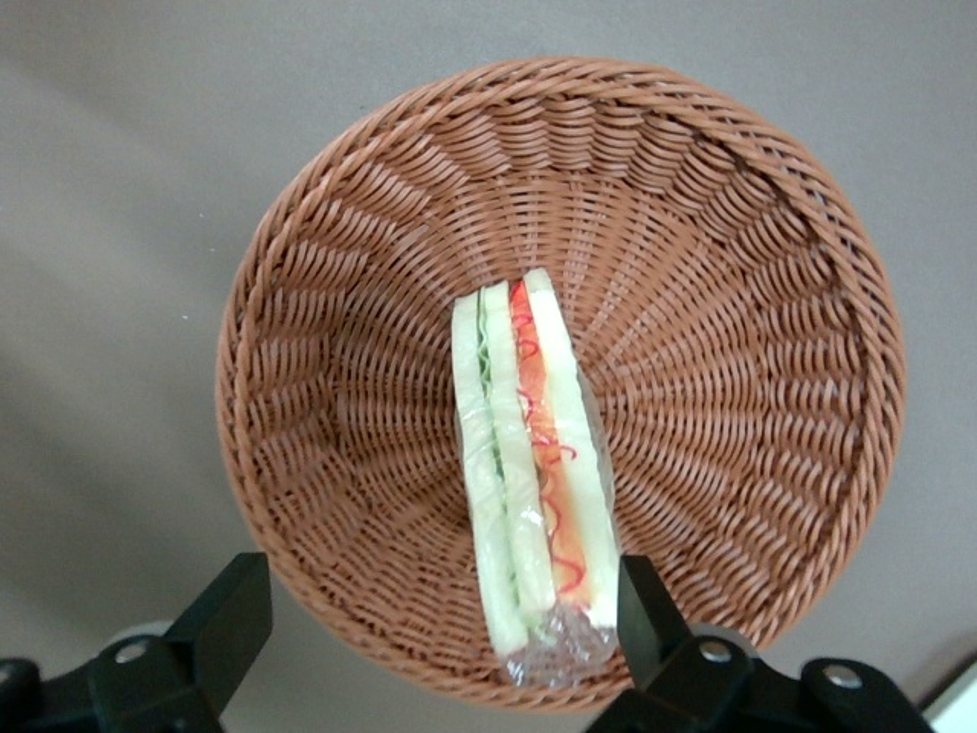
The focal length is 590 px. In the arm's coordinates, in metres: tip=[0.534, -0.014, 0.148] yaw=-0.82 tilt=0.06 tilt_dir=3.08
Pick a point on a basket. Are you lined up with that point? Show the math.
Basket: pixel (710, 260)
Where the gripper would land: (465, 483)
Offset right in the image ~ 0.110 m
Offset up in the image ~ 0.079 m
Image right, in the arm's axes = (cos(yaw), sin(yaw)) = (cos(-0.82), sin(-0.82)) = (0.682, -0.731)
Image up, in the arm's axes = (-sin(yaw), cos(yaw)) = (0.731, 0.682)
Move = offset right * image right + offset up * image up = 0.110 * (0.682, -0.731) + 0.079 * (0.731, 0.682) = (0.133, -0.027) m
Goal = tip + move = (0.534, -0.014) + (0.133, -0.027) = (0.667, -0.041) m
Distance to move = sqrt(0.133**2 + (-0.027)**2) = 0.136 m
Lined up (within 0.02 m)? 0.136 >= 0.02, so no
